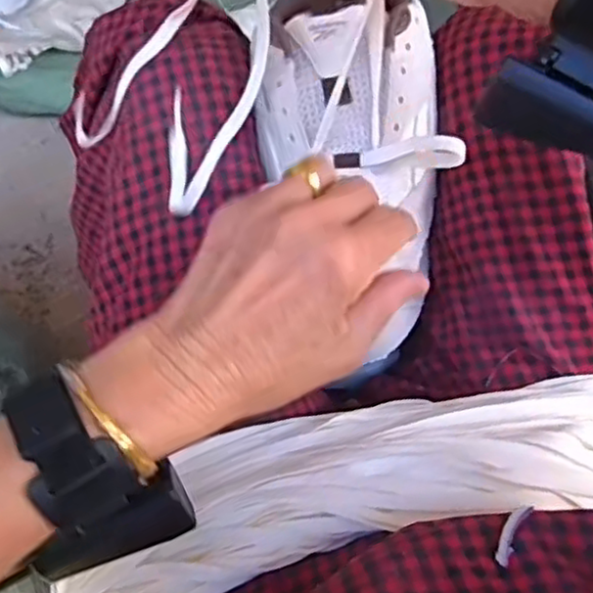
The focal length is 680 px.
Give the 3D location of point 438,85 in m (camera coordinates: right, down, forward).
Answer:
(0.089, -0.131, 0.447)

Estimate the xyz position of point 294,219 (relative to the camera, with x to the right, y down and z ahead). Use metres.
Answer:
(-0.001, -0.029, 0.269)

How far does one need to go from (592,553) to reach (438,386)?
6.68 inches

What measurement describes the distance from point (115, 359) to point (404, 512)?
0.511ft

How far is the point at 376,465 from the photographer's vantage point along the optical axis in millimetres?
336

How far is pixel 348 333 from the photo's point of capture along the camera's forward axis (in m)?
0.298

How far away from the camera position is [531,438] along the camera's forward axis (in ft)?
1.153

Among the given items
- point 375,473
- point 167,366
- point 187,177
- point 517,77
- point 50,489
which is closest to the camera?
point 50,489

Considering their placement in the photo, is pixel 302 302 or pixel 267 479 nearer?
pixel 302 302

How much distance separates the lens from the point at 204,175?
1.324ft

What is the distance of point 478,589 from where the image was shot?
242 mm

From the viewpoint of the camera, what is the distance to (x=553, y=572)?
249mm

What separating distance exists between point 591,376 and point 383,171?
0.170 meters

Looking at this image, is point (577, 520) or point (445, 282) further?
point (445, 282)

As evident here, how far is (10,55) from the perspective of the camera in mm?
905

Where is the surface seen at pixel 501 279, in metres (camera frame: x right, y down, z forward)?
(0.121, -0.009, 0.410)

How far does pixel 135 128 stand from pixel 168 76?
1.43 inches

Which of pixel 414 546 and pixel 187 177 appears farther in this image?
pixel 187 177

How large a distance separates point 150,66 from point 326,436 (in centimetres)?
24.4

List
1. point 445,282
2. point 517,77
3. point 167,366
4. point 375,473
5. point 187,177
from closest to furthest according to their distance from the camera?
1. point 167,366
2. point 517,77
3. point 375,473
4. point 187,177
5. point 445,282

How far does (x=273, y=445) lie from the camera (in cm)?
36.9

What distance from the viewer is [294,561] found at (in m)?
0.317

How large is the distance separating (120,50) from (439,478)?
32.6 cm
